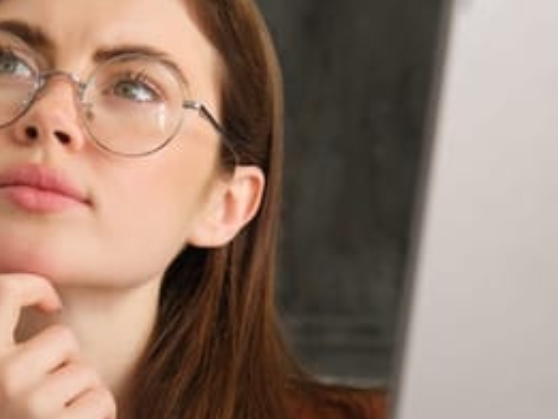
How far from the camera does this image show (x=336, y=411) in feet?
3.29

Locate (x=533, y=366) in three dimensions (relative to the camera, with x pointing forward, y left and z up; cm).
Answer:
(48, -9, -5)

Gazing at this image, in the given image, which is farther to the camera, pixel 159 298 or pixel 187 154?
pixel 159 298

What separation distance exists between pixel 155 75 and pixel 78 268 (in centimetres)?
12

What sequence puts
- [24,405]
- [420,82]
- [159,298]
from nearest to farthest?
1. [24,405]
2. [159,298]
3. [420,82]

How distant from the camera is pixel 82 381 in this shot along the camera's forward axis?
672 millimetres

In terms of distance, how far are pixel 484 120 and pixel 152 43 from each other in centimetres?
41

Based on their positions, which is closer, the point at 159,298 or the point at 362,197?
the point at 159,298

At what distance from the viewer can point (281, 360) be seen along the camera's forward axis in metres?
1.01

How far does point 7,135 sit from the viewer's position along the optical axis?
779 millimetres

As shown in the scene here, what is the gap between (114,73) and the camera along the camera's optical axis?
810mm

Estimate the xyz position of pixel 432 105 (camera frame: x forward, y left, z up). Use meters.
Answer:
(0.45, -0.05, 0.03)

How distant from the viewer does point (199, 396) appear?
92cm

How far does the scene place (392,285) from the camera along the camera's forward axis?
1.88 metres

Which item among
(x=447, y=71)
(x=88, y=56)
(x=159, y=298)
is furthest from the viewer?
(x=159, y=298)

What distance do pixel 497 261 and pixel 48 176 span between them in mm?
365

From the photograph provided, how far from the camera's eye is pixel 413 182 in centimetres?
185

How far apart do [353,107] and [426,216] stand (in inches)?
56.8

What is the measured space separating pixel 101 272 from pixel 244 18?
0.21m

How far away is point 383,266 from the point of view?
1873 mm

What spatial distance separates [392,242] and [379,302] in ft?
0.27

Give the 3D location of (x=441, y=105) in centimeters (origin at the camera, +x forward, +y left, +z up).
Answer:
(45, -5, 3)

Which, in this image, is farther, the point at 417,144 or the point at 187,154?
the point at 417,144
